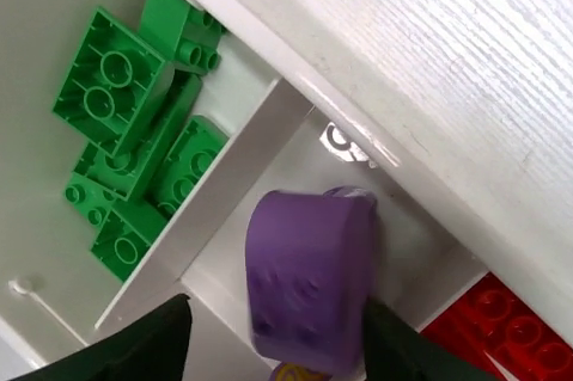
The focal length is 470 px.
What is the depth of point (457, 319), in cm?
19.0
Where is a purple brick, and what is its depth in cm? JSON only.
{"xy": [309, 241], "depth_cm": 14.4}
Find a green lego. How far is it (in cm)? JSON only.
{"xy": [117, 83], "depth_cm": 18.1}
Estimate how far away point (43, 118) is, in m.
0.188
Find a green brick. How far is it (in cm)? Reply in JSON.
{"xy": [133, 226], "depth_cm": 20.4}
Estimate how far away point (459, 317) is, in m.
0.189
